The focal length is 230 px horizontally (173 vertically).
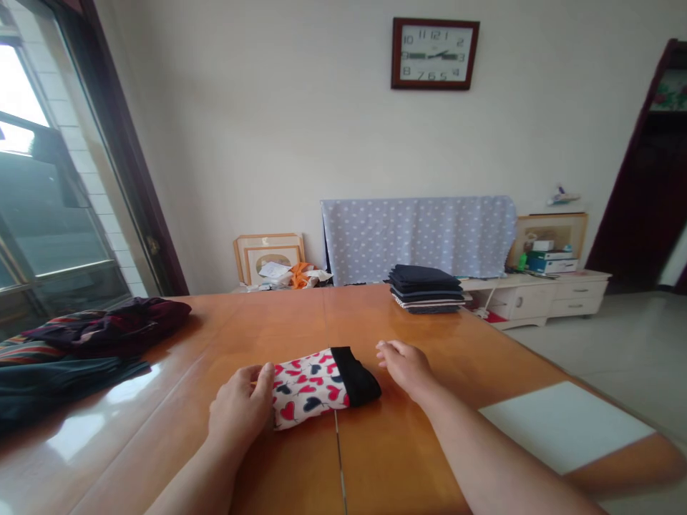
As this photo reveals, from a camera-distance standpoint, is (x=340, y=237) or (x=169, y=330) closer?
(x=169, y=330)

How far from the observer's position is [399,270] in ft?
2.477

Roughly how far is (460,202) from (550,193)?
3.035 ft

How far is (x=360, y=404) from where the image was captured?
0.358 metres

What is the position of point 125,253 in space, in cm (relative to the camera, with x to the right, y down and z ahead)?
(-135.7, -3.2, 139.9)

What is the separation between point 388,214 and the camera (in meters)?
1.501

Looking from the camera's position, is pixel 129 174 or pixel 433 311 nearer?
pixel 433 311

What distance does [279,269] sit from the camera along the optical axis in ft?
5.264

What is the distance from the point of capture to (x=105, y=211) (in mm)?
1322

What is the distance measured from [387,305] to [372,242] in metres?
0.801

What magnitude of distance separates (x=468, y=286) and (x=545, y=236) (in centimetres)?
115.4

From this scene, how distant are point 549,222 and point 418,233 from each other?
1450 millimetres

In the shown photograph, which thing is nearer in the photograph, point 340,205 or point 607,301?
point 340,205

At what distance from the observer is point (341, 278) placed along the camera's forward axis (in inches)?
61.03

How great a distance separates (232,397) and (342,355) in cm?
19.8

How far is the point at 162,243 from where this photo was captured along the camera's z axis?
136.9cm

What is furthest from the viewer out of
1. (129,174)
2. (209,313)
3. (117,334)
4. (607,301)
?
(607,301)

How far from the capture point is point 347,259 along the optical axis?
1.516 metres

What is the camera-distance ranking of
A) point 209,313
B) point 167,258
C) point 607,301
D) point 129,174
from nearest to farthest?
point 209,313, point 129,174, point 167,258, point 607,301

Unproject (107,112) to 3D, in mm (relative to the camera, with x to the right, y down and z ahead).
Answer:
(-1099, -896, 1084)

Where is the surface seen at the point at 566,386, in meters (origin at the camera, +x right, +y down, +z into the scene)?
(0.390, 0.300, 0.397)

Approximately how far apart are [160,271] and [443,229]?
1879mm

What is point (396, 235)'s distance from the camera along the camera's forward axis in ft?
5.056
